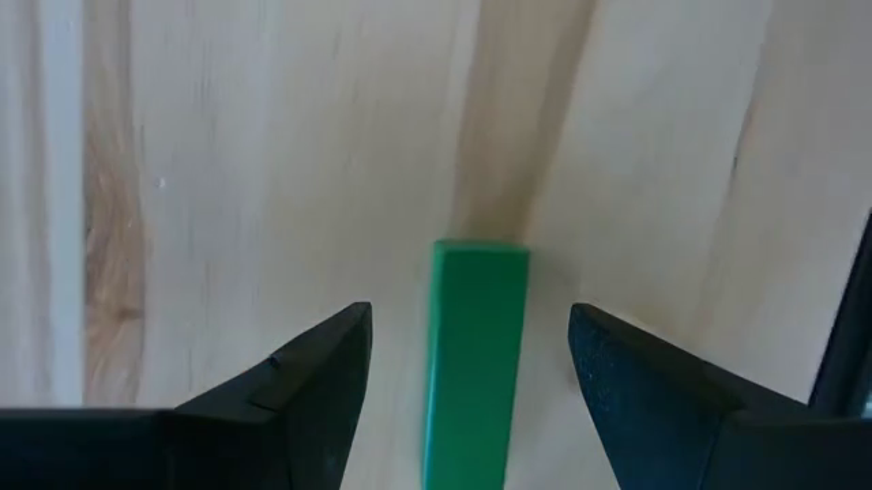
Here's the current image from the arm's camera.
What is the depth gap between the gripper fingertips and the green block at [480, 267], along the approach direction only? 0.012m.
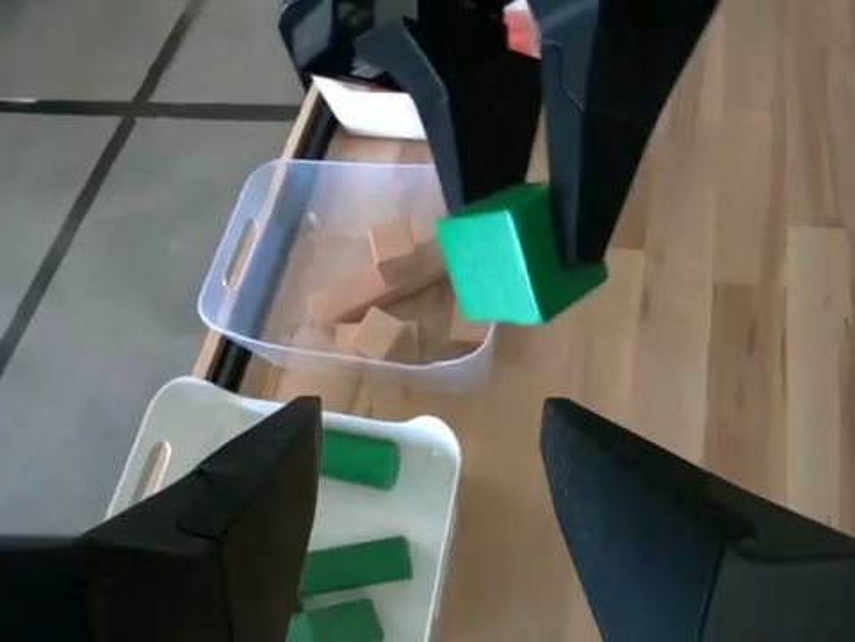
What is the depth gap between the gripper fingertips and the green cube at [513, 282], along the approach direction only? 0.045m.
